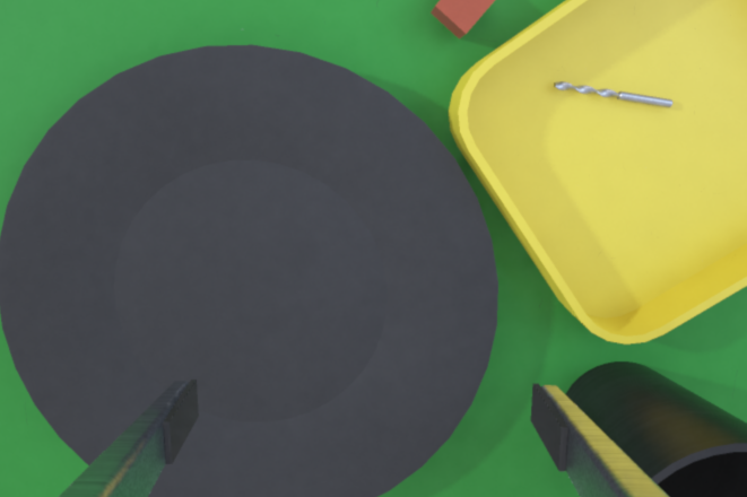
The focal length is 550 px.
(1) How far forward of the tool tip is the plate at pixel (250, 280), along the tool axis (inches)? Digits only.
Solution: 3.9
(2) my fingertips and the tray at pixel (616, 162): how far apart (inches)? Digits only.
Solution: 6.4
(3) Is the plate sitting left or right of the fingertips?
Solution: left
(4) Closer to the jaws, the block or is it the cup?
Solution: cup
(5) Before grasping the drill bit, what lateral and vertical alignment move is needed (inches)?
Solution: right 4.3, then up 3.5
(6) Does the spot at pixel (608, 276) lie left or right of the jaws?
Solution: right
(7) Is the pointing axis of your fingers within 1.3 inches of the spot at pixel (407, 445)? True or false?
Solution: false
(8) What's the image-vertical offset of the plate from the gripper's line in the wrist camera (inches)?
Solution: up 0.2
